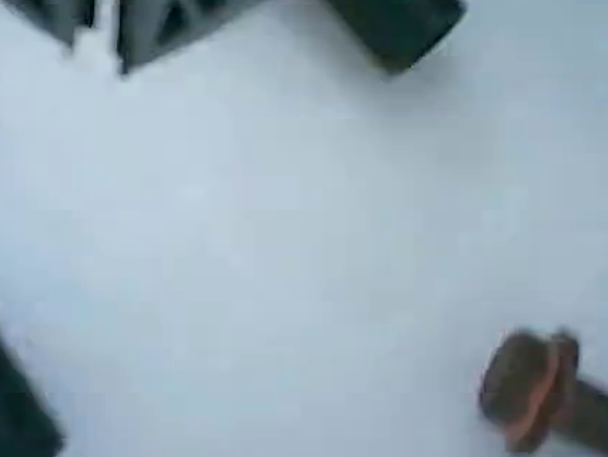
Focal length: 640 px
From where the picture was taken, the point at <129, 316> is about 25.2 centimeters away.
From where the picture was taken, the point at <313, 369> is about 26.3 centimeters away.
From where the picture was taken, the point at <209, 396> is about 25.8 centimeters away.
